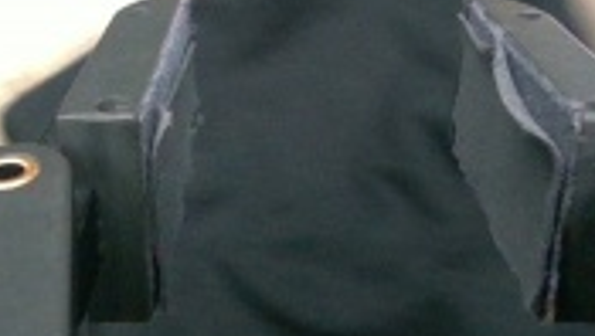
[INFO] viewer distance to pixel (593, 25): 7.7 inches.
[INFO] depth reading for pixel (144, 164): 3.1 inches.
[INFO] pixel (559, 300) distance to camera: 3.3 inches.
